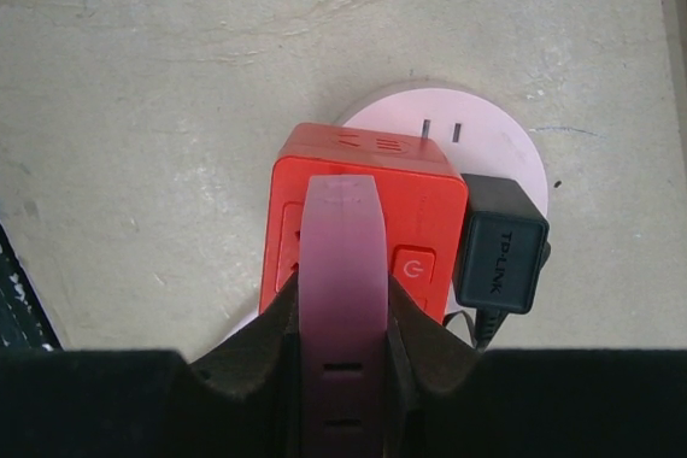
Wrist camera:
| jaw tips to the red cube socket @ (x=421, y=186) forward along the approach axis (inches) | 0.9 |
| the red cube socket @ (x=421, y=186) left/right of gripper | right |
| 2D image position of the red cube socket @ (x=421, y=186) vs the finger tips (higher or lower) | higher |
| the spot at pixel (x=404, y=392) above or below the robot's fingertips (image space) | below |
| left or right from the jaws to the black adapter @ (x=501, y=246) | right |
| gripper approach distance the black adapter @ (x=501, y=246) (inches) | 0.7 |
